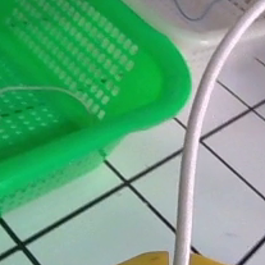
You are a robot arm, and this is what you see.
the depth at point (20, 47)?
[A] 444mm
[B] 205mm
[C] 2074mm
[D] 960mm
A
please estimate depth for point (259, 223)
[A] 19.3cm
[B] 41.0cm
B
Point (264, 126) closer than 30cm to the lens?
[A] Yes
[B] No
B
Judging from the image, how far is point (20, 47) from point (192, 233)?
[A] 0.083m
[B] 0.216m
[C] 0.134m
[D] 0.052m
B
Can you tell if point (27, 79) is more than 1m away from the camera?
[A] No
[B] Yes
A
